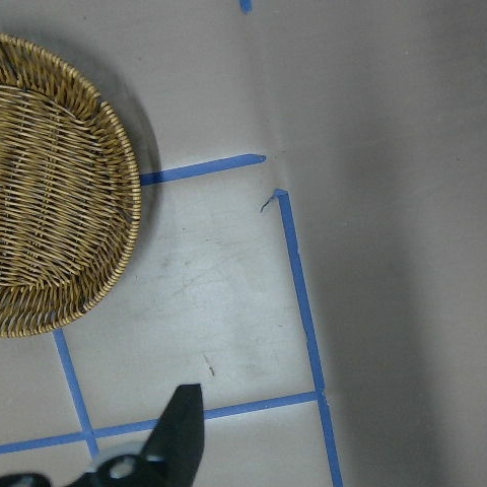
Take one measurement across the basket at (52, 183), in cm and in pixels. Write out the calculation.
Real size ≈ 22.1 cm
Edge pixels: (56, 56), (56, 327)
Size in pixels = 327 - 56 = 271 px
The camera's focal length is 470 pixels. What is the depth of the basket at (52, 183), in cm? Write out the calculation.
Distance from the camera = focal length · real size / size in pixels = 470 · 22.1 / 271 = 38.3 cm
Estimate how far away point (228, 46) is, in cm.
39.9
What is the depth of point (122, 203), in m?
0.405
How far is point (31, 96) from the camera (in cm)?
39.9
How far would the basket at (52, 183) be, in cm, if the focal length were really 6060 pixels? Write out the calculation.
Distance from the camera = focal length · real size / size in pixels = 6060 · 22.1 / 271 = 494.2 cm
